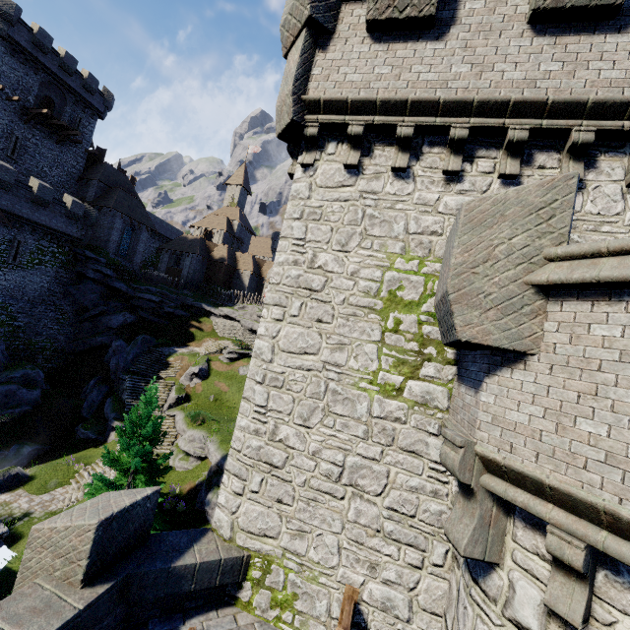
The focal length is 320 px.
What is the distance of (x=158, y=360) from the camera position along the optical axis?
108ft

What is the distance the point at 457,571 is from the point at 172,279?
48.7 meters

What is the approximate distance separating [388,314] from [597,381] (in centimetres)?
337

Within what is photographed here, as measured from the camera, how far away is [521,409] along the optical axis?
12.0ft

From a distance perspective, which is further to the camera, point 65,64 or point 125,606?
point 65,64

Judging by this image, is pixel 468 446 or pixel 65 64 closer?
pixel 468 446

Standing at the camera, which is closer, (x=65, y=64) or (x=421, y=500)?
(x=421, y=500)

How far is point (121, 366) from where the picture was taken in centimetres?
3086

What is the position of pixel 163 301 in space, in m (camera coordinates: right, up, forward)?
(-18.38, 1.62, 38.31)

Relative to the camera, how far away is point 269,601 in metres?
5.98

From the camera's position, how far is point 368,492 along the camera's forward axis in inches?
228

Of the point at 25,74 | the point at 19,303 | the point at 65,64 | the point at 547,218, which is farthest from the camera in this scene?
the point at 65,64

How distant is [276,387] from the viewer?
6.50 meters

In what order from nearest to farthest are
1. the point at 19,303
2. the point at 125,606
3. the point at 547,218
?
the point at 547,218
the point at 125,606
the point at 19,303

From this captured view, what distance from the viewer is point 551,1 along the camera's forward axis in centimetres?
549

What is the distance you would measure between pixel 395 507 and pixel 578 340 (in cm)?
417

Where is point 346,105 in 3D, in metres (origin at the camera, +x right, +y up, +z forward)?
(0.67, 4.36, 6.57)

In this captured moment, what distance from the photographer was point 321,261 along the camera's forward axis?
261 inches

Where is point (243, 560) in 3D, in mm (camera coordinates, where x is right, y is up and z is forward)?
(-1383, -4760, 6105)

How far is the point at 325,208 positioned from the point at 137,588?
7.66m

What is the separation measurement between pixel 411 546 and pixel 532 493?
9.70 feet

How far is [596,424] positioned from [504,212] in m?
2.52

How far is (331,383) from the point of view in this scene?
623 cm
